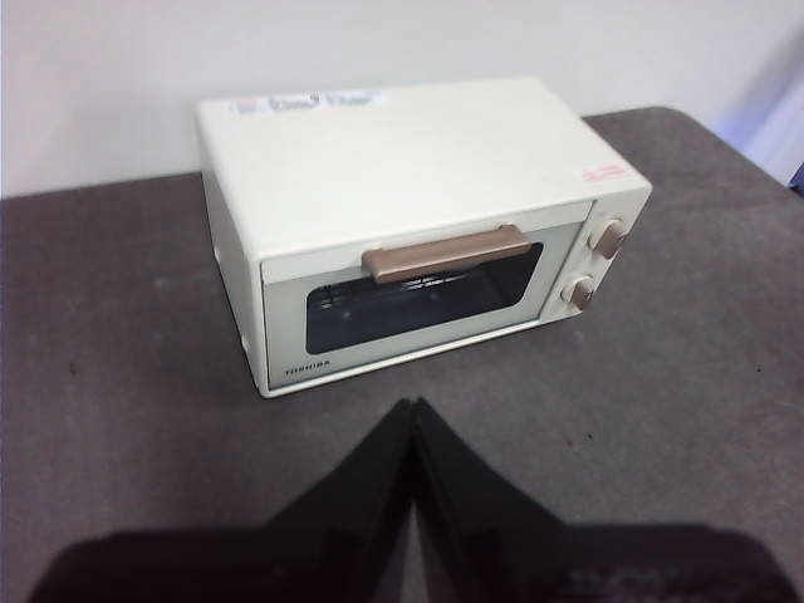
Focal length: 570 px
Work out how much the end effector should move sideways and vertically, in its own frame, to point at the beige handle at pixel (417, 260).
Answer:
Move 0.5 cm to the right and 4.7 cm down.
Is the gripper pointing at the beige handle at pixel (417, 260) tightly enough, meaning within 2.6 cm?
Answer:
Nope.
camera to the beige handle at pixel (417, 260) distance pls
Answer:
It's about 42.2 cm away.
